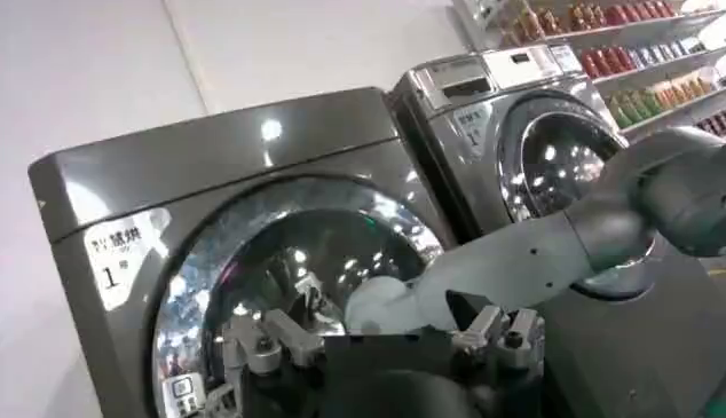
(1) Estimate the camera's range to pixel (507,100). Measure in m. No need to be exact.
Solution: Maybe 0.97 metres.
(2) Say how far pixel (128,324) is from pixel (81,183). Measure in m. No need to be exact.
Solution: About 0.23 metres.
(3) What distance separates pixel (128,324) from the camera? Measure in m. No need to be exact.
Solution: 0.54 metres, roughly.
(4) Quick check: how far is pixel (389,182) from pixel (507,100)? Measure in m. No need to be exact.
Solution: Somewhere around 0.43 metres.
(5) What's the depth to pixel (625,68)? Measure in m. No need to be exact.
Solution: Looks like 2.44 metres.
(6) depth of pixel (478,65)
Measure in m. No need to be exact.
Solution: It's roughly 0.98 metres from the lens.
(7) What's the depth of pixel (37,20) in this frame? Measure in m. No need to be exact.
Solution: Estimated at 1.51 metres.
(8) Please report the distance between the lens and pixel (389,182). Measure in m. No need to be exact.
Solution: Somewhere near 0.78 metres.
